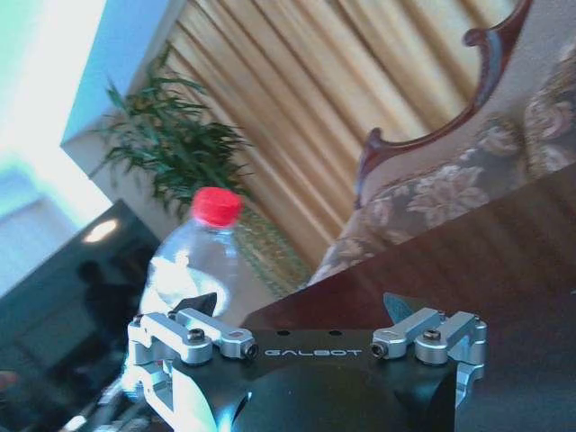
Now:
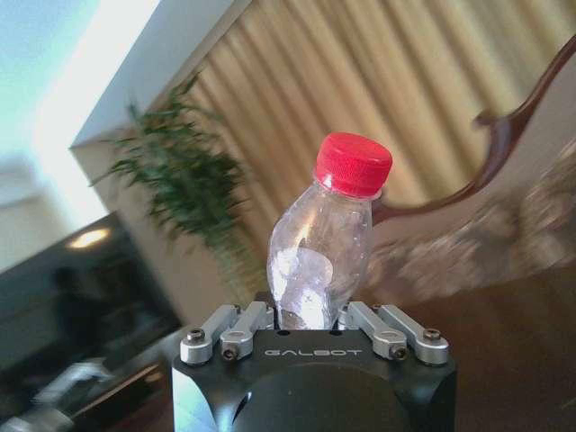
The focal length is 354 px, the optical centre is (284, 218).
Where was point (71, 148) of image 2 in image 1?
[62, 145]
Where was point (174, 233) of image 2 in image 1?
[181, 210]
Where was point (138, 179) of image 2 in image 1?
[134, 163]
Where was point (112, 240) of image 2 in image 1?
[125, 228]
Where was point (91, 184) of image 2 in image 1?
[90, 177]
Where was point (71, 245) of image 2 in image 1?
[85, 240]
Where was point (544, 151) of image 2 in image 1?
[541, 58]
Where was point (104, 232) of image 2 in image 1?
[115, 222]
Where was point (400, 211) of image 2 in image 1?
[400, 148]
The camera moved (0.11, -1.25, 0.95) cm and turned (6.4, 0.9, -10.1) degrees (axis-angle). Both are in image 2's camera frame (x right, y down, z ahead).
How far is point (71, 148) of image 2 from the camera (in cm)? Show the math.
Same point in image 1: (62, 145)
Lens distortion: small
With the camera's turn undone = (62, 145) rotated by (-6.4, -0.9, 10.1) degrees = (72, 147)
Disparity in x = 72 - 71 = 1 px, too small to triangulate
Depth ≈ 261.4 cm
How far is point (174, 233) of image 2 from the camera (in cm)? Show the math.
Same point in image 1: (181, 210)
Lens distortion: small
With the camera's turn undone = (181, 210) rotated by (-6.4, -0.9, 10.1) degrees = (174, 231)
Disparity in y = 231 - 233 = -2 px, too small to triangulate
Depth ≈ 225.1 cm
